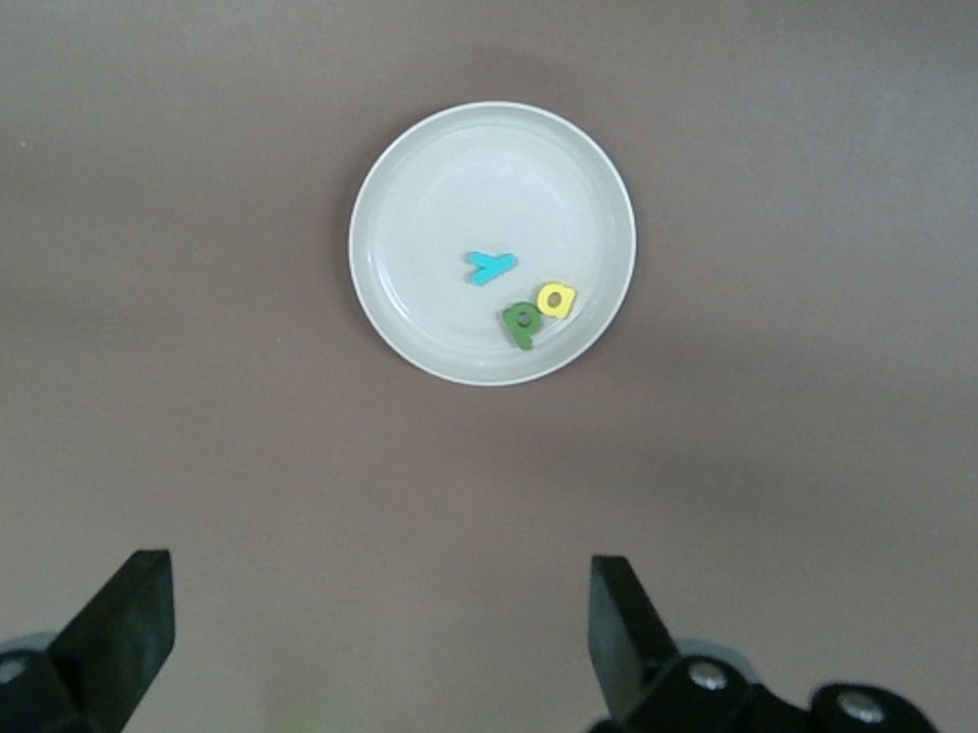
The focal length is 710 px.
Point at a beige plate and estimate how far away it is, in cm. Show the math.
Location: (431, 208)
Opposite edges: (390, 346), (594, 142)
Span in the image = sqrt((594 - 390)^2 + (346 - 142)^2) = 288 px
Physical span ≈ 20.0 cm
Distance = focal length * physical span / span in the image = 710 * 20.0 / 288 = 49.3 cm
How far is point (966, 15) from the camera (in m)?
0.472
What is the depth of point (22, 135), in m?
0.503
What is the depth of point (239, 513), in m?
0.575
